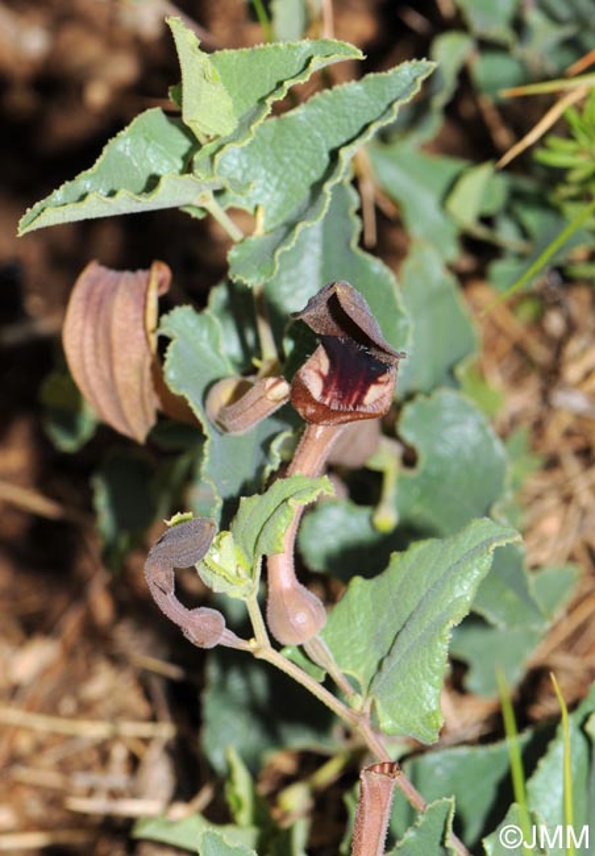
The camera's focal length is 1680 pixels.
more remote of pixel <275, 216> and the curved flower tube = pixel <275, 216>
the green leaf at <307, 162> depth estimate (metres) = 0.21
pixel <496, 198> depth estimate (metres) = 0.29
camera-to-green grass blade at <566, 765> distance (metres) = 0.20
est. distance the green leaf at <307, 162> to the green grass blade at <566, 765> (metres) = 0.08
